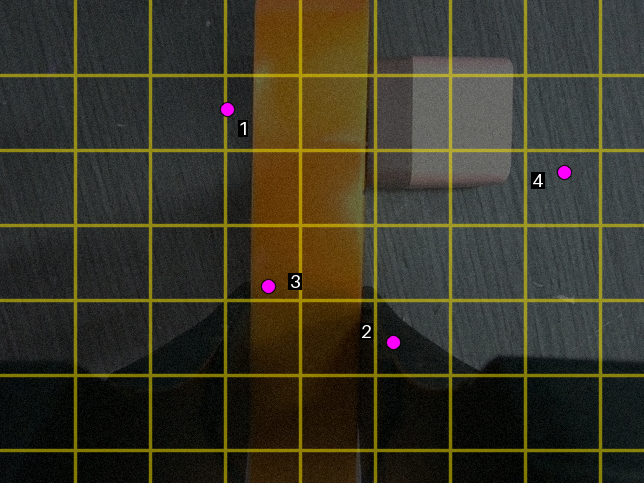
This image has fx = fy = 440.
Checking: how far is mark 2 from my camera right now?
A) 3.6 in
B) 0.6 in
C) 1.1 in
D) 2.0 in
A) 3.6 in
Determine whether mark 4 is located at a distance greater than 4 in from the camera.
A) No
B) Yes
B) Yes
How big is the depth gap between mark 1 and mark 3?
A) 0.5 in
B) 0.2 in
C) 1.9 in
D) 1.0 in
C) 1.9 in
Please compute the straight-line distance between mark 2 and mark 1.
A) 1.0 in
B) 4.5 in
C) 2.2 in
B) 4.5 in
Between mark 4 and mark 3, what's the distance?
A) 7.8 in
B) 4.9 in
B) 4.9 in
